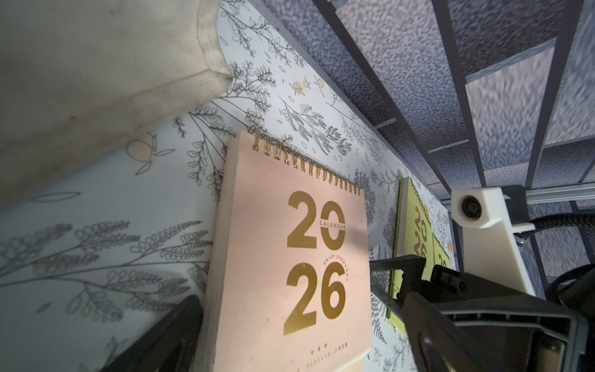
Input: To point the jaws dead-on at the peach-pink spiral-bound calendar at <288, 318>, how much should they move horizontally and vertically in the end effector's frame (cm)?
Output: 0.7 centimeters to the left, 2.8 centimeters down
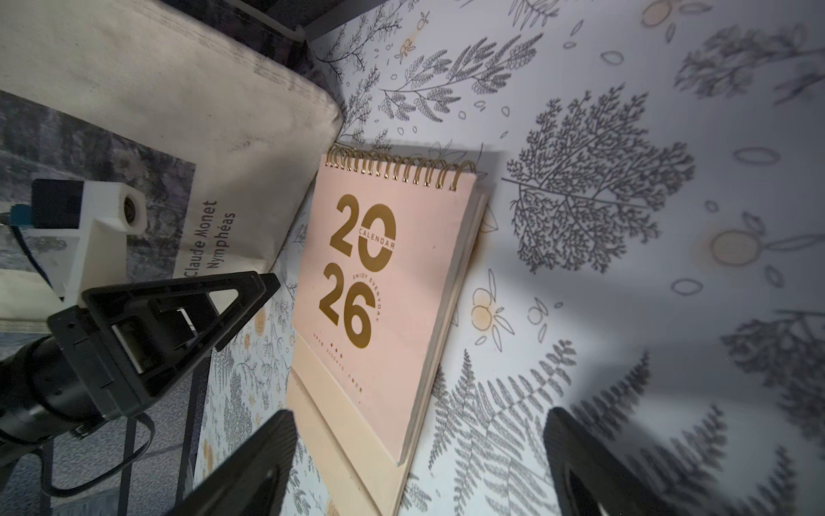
Input: To point the jaws dead-on at the gold spiral at <362, 162>, how much should they move horizontally and vertically in the end effector's frame (cm)?
Output: 3.6 centimeters to the left, 5.8 centimeters up
